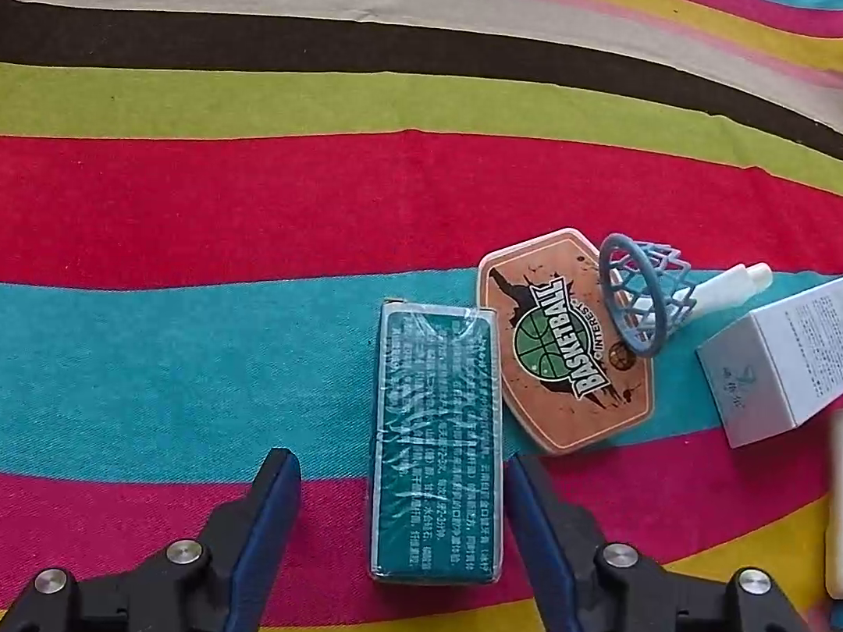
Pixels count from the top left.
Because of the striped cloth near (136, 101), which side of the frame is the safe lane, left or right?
Right
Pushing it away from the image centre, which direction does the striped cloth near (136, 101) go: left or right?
Left
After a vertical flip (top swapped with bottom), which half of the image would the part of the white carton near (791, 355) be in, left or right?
Right
